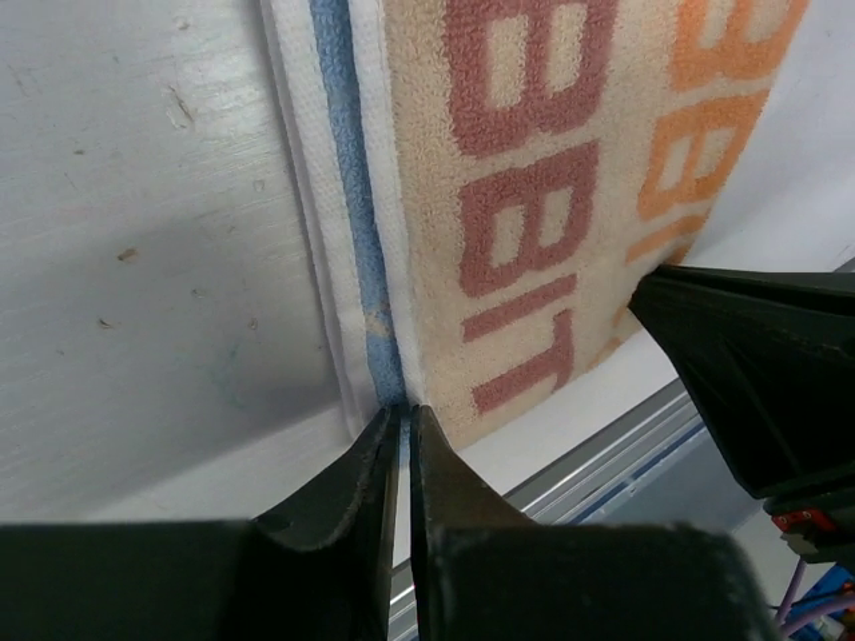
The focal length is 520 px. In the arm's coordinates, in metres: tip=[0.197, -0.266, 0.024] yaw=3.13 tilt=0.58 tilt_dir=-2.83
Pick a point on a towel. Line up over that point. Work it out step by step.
Towel: at (512, 156)
Spot straight below the gripper: (397, 398)
Offset right in the picture: about 0.030 m
Offset up in the picture: about 0.067 m
Picture right, in the arm's axes = (cos(yaw), sin(yaw)) = (cos(3.13), sin(3.13)) = (-1.000, 0.012)
Picture up, in the arm's axes = (-sin(yaw), cos(yaw)) = (-0.012, -1.000)
Move = offset right * picture right + offset up * picture up = 0.030 * (-1.000, 0.012) + 0.067 * (-0.012, -1.000) = (-0.031, -0.067) m
Target = tip + move = (0.197, -0.266) + (-0.031, -0.067) = (0.166, -0.333) m
Distance to move = sqrt((-0.031)^2 + (-0.067)^2) = 0.074 m
Lined up before moving (within 0.02 m)? 0.074 >= 0.02, so no
